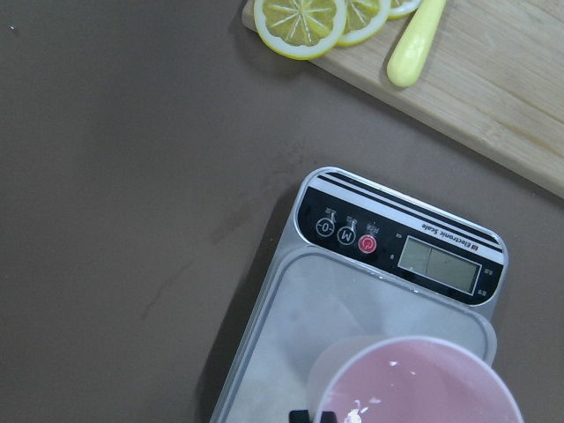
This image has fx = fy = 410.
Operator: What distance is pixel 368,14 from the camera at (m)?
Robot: 0.26 meters
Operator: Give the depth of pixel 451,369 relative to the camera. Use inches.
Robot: 8 inches
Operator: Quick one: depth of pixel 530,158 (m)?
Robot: 0.29 meters
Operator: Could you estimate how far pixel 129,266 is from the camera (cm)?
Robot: 26 centimeters
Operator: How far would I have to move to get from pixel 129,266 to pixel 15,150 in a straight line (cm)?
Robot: 10 centimeters
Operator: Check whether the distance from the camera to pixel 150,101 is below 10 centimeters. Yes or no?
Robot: no
